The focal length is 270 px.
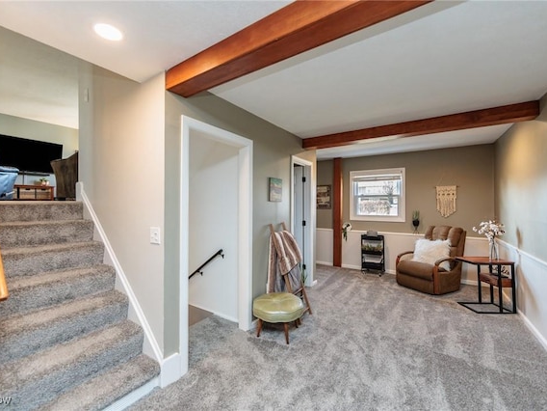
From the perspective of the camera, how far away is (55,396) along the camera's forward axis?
1.65 m

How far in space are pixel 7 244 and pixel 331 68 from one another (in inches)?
123

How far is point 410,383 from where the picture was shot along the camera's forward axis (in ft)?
6.85

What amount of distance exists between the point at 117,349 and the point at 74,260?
97 cm

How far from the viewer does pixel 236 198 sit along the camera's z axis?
3138mm

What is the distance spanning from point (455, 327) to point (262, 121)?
325 centimetres

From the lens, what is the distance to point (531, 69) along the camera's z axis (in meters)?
2.15

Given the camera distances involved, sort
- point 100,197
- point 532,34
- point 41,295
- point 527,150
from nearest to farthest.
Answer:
point 532,34
point 41,295
point 100,197
point 527,150

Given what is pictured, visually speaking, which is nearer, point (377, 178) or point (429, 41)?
point (429, 41)

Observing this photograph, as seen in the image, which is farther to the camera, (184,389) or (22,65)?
(22,65)

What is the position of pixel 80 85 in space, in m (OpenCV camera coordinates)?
(-2.27, -1.41, 3.05)

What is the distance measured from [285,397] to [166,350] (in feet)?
3.21

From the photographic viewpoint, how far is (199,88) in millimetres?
2034

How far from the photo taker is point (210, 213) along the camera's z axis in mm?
3416

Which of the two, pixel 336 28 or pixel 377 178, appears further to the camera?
pixel 377 178

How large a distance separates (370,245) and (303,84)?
4.04 meters

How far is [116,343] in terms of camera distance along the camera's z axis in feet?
6.50

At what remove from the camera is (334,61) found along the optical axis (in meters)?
1.96

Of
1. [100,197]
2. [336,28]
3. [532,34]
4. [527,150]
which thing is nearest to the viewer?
[336,28]

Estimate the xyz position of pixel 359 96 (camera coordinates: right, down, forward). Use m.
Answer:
(0.83, -1.05, 2.60)

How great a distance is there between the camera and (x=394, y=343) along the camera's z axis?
105 inches

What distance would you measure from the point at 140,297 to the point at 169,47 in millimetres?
1950

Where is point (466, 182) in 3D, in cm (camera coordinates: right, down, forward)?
(346, -41, 488)
